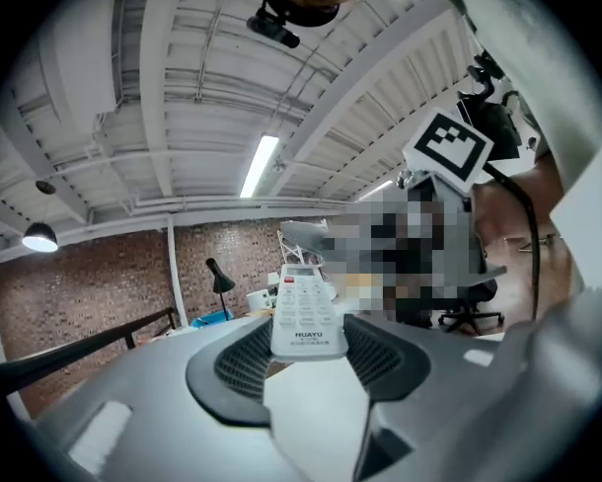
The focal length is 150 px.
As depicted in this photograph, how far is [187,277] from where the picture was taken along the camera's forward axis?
7.055 ft

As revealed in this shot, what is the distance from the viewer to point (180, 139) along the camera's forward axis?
54.94 inches

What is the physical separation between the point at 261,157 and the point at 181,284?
7.706 feet

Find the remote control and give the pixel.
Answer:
[305, 314]

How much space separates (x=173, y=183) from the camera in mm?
2000

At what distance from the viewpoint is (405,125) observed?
1.936 meters

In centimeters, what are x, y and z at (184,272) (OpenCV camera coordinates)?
(-199.6, 52.7, 214.5)

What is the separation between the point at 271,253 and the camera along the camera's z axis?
3.119 metres

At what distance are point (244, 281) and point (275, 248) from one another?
0.963 m

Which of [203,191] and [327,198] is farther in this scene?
[327,198]

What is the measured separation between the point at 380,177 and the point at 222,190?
4258 mm

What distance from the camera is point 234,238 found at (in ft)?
9.167

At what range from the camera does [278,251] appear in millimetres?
3220

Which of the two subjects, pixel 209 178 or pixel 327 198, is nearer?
pixel 209 178

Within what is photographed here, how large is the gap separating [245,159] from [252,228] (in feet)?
4.526

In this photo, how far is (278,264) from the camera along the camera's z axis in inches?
123.04

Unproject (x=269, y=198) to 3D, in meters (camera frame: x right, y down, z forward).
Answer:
(-0.624, -0.865, 2.902)

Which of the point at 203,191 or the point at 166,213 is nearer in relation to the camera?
the point at 166,213
